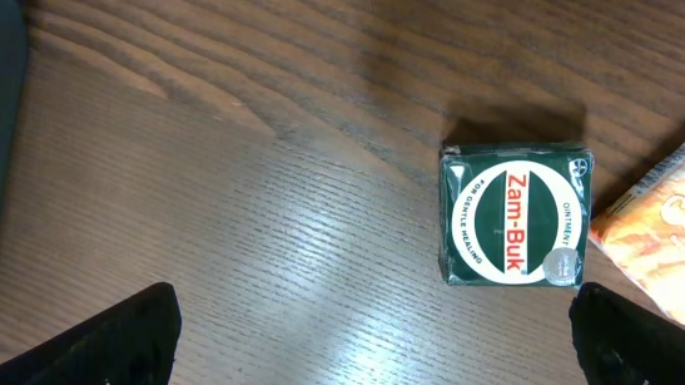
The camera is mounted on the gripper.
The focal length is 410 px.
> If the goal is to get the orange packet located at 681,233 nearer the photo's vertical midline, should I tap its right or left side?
right
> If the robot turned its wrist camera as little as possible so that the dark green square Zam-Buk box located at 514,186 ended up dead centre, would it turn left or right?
right
